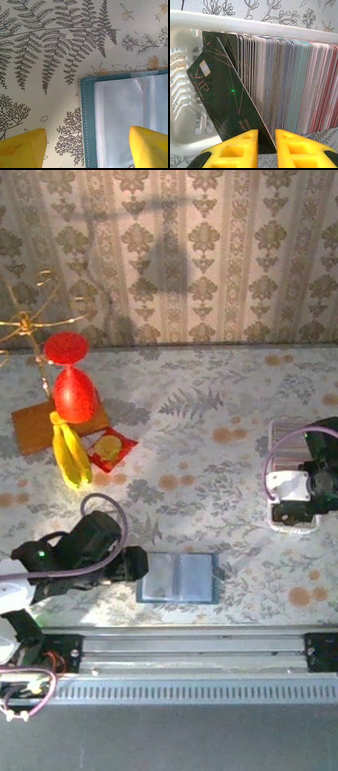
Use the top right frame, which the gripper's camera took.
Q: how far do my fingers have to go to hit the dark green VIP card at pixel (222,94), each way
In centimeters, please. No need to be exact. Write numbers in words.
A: Three centimetres left, three centimetres up, zero centimetres forward
